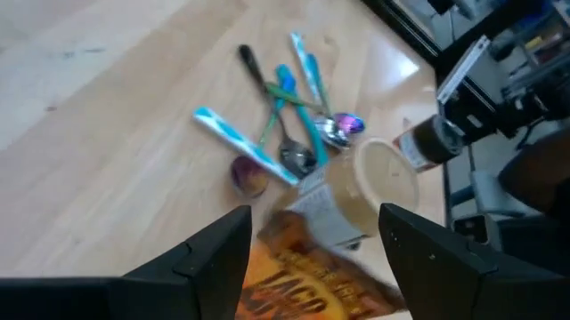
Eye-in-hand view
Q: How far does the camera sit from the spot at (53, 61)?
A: roughly 20.3 centimeters
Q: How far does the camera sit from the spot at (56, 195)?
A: roughly 17.1 centimeters
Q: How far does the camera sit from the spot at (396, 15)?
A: roughly 58.7 centimeters
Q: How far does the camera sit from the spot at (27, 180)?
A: roughly 16.6 centimeters
